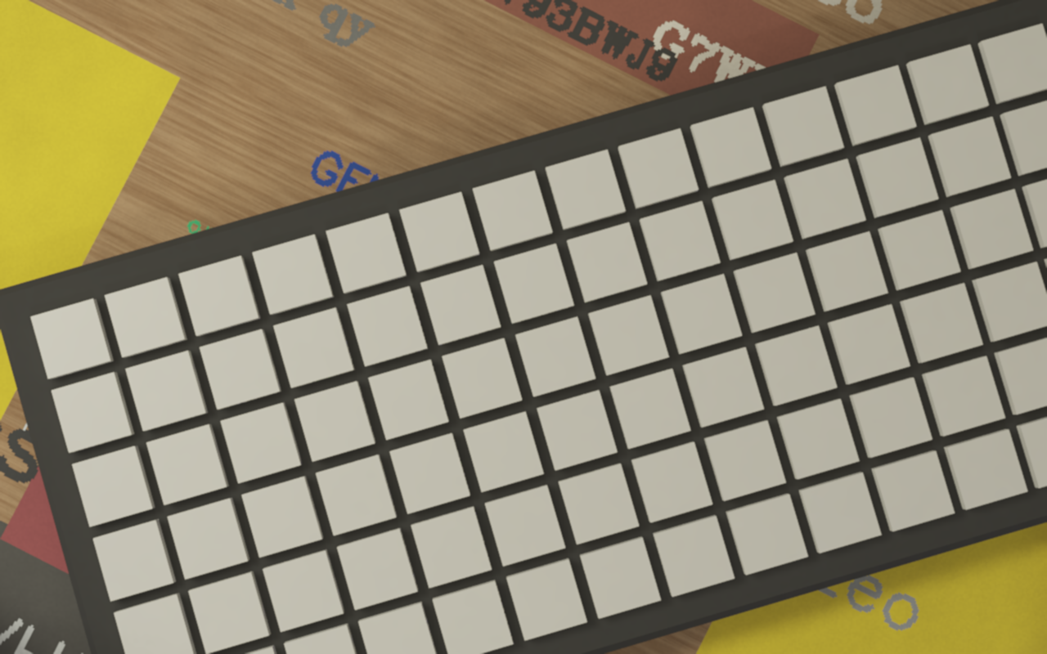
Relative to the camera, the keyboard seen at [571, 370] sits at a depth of 39.7 cm.
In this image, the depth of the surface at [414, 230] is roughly 39.8 cm.
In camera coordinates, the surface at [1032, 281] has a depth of 39.9 cm.
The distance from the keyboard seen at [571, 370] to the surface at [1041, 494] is 12.2 cm.
